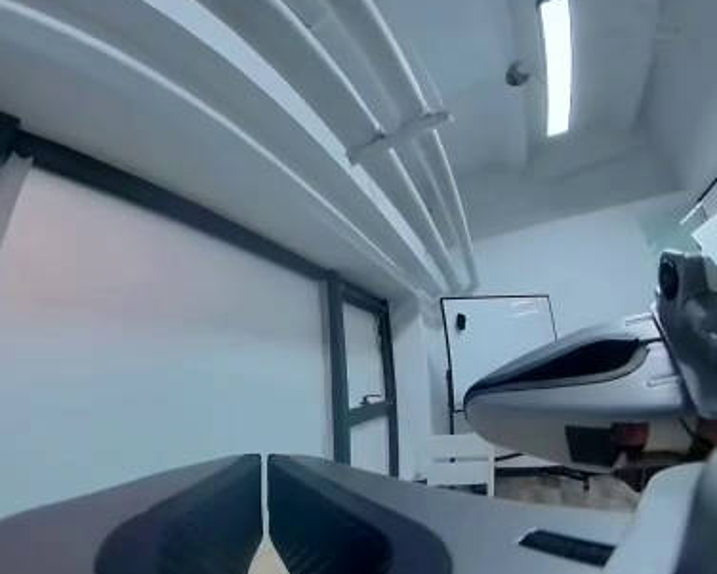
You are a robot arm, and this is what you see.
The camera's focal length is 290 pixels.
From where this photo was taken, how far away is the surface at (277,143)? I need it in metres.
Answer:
About 0.989 metres.
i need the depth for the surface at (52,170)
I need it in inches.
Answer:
About 19.0 inches.
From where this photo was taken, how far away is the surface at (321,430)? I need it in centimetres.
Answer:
About 141.9 centimetres.
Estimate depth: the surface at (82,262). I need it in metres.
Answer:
About 0.544 metres.
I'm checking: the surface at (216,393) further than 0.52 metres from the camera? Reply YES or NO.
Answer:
YES.
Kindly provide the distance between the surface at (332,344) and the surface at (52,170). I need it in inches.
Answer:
About 58.4 inches.
